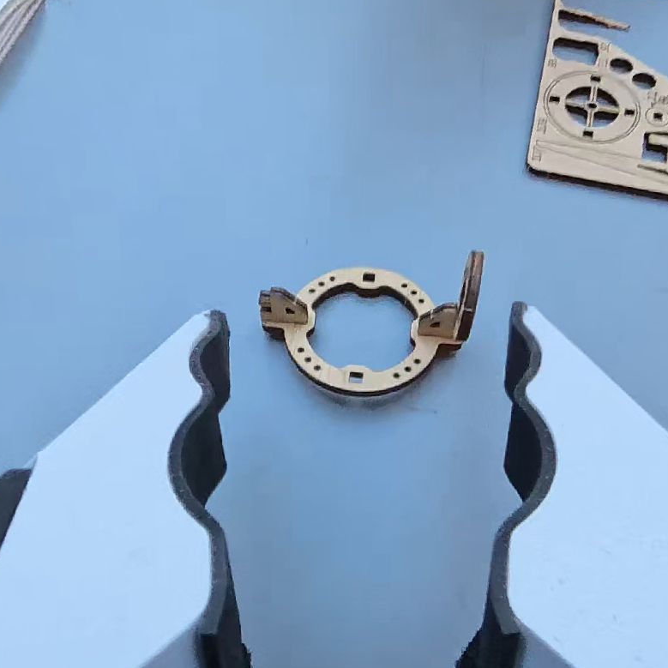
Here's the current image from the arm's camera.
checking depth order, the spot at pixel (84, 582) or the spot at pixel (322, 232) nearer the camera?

The spot at pixel (84, 582)

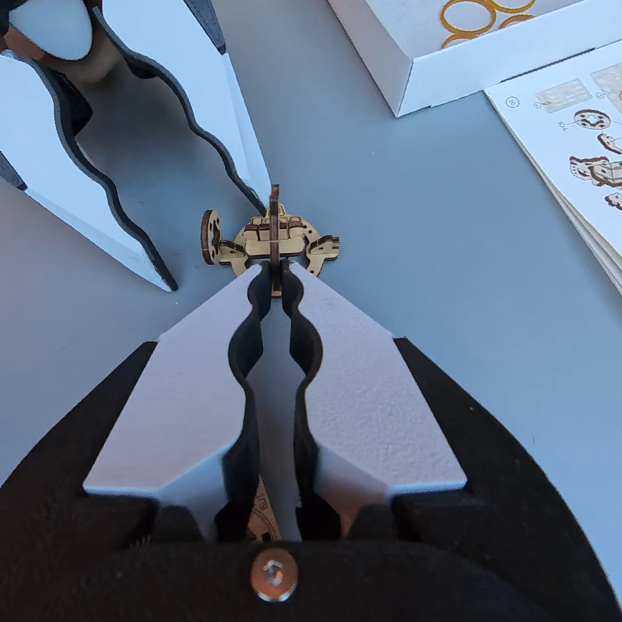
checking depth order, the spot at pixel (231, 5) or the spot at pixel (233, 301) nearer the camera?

The spot at pixel (233, 301)

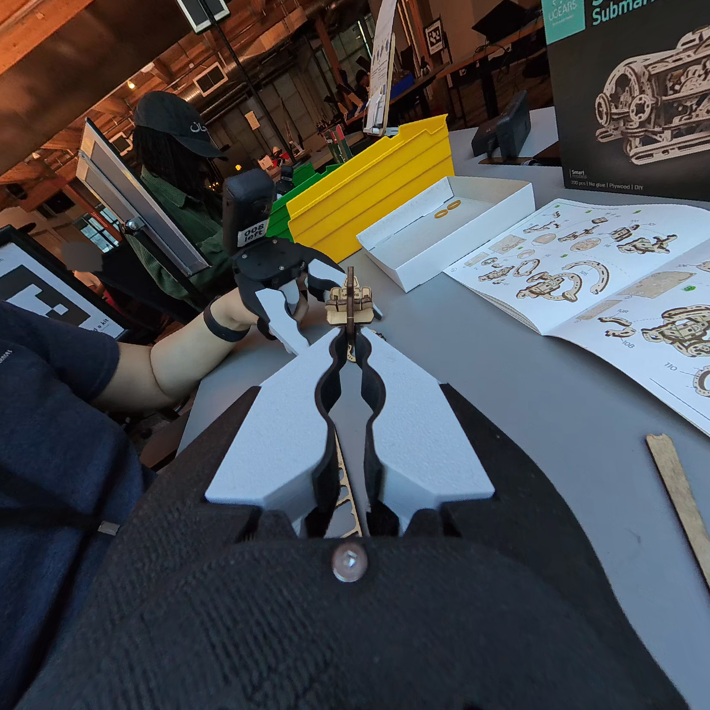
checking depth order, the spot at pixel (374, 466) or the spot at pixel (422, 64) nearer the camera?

The spot at pixel (374, 466)

